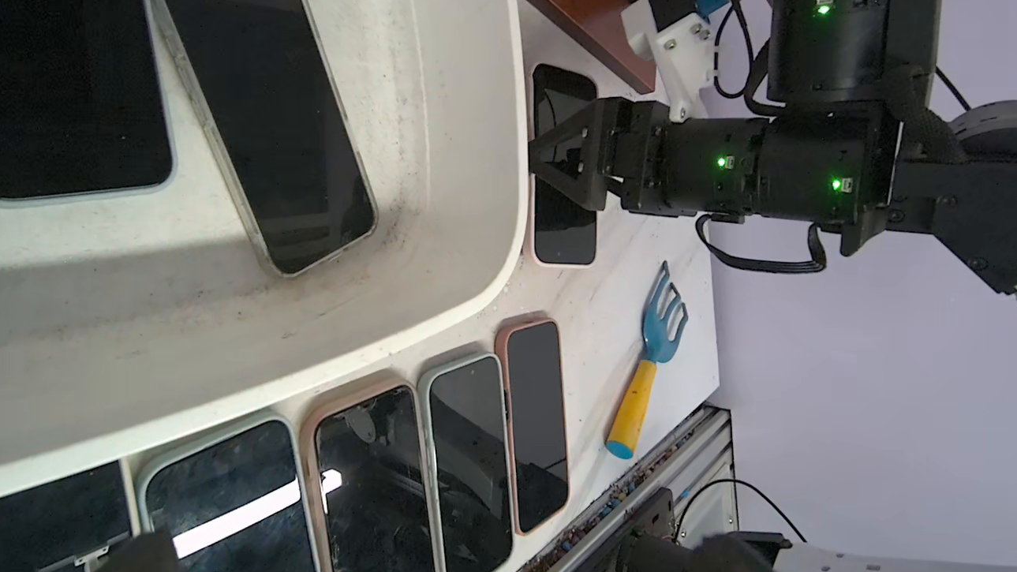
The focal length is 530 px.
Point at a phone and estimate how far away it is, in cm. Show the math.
Pixel: (529, 350)
Endpoints: (525, 322), (548, 518)
Apparent size = √((548 - 525)² + (518 - 322)²) = 197 px
True size ≈ 15.2 cm
Depth = focal length × true size / apparent size = 530 × 15.2 / 197 = 40.9 cm
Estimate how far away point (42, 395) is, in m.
0.19
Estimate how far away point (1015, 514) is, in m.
0.55
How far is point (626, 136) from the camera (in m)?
0.35
